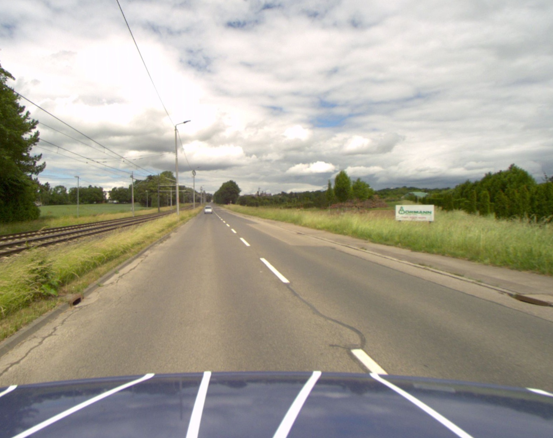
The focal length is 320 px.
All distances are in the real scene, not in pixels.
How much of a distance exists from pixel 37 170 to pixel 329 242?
125 feet

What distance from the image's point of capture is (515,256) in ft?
30.0

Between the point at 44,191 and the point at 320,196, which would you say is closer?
the point at 44,191

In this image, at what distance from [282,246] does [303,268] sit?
467 centimetres

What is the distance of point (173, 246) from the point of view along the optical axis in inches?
510

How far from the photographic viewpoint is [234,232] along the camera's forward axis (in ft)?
61.9

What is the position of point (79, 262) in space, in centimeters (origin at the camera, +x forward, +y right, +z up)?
(578, -394, -88)

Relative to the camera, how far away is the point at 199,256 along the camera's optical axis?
1037 cm

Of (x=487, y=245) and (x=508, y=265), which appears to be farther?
(x=487, y=245)

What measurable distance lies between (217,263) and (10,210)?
30.5 m

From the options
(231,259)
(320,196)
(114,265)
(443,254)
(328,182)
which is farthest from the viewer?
(320,196)

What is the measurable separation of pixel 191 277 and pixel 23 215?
110 feet

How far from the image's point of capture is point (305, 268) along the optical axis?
8.94 meters

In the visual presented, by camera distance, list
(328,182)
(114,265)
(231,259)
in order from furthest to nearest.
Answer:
(328,182), (231,259), (114,265)

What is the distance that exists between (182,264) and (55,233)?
51.6 feet

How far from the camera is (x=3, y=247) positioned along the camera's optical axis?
491 inches

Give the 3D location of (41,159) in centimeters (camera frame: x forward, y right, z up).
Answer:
(3394, -2848, 713)

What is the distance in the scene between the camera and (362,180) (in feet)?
183

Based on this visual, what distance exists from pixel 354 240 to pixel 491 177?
56661 millimetres

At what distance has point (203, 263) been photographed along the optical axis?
30.3 ft

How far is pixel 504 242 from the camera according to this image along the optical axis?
31.8 feet

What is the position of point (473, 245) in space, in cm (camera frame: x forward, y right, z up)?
(1045, 523, -71)
